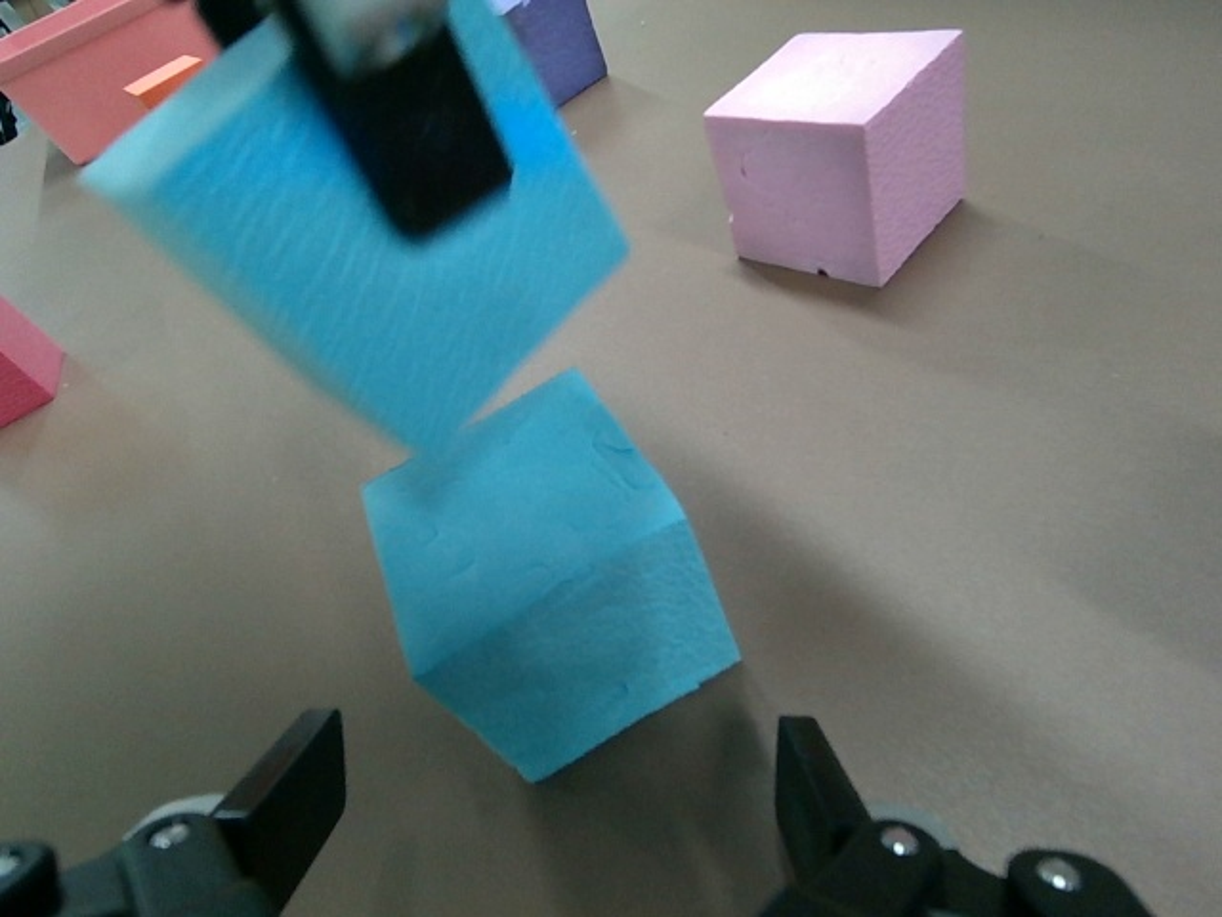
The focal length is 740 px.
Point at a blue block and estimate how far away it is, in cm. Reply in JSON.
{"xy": [558, 610], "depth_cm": 14.9}
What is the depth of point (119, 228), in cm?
60.3
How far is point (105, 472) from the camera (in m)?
0.353
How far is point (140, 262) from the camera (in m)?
0.533
